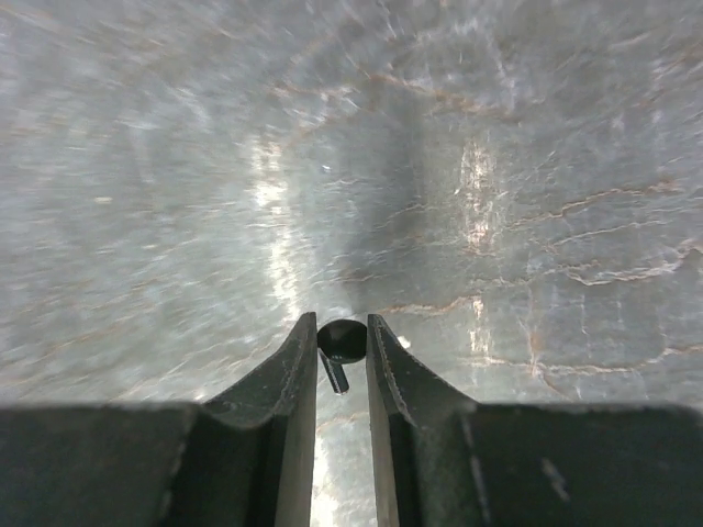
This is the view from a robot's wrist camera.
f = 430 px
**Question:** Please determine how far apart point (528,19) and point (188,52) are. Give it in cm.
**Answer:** 11.6

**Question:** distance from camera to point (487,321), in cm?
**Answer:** 17.2

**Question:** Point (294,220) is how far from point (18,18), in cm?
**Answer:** 12.4

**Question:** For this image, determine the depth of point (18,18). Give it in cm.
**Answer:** 15.5

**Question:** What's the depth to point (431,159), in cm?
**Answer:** 15.4

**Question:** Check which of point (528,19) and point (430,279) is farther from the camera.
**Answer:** point (430,279)

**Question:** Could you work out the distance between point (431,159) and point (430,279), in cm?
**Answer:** 4.6

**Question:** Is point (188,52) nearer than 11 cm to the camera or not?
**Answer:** no

